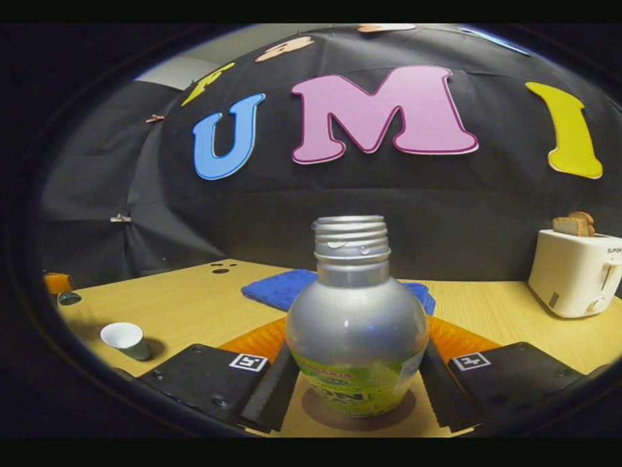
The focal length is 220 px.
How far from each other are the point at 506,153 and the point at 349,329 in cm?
45.5

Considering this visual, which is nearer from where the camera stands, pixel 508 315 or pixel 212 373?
pixel 212 373

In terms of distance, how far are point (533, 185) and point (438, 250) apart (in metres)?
0.263

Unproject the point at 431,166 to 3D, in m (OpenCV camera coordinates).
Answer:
(0.219, -0.150, 0.360)

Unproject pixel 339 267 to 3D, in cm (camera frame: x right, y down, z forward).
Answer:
(1.1, 1.5, 8.5)

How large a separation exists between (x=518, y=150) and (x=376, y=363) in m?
0.476

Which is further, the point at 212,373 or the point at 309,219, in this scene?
the point at 309,219

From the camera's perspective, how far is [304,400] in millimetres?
137

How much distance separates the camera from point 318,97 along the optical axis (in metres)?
0.427

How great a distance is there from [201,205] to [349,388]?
79.9 centimetres

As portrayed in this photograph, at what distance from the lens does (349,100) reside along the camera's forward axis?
397mm

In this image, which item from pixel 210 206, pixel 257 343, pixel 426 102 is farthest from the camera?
pixel 210 206

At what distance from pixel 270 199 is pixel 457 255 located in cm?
46.3

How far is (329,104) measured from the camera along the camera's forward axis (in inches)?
16.55

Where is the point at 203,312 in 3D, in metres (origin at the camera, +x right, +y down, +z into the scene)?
(-0.196, 0.147, 0.333)

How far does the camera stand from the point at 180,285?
1.615 ft

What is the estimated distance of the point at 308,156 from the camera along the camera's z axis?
1.558ft

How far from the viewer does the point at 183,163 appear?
72.4 cm

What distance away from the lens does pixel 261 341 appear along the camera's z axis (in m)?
0.103

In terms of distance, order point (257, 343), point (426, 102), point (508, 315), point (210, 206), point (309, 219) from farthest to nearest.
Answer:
point (210, 206) > point (309, 219) > point (426, 102) > point (508, 315) > point (257, 343)

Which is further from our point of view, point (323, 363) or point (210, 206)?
point (210, 206)

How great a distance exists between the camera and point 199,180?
2.353ft

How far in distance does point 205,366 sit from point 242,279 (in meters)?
0.468
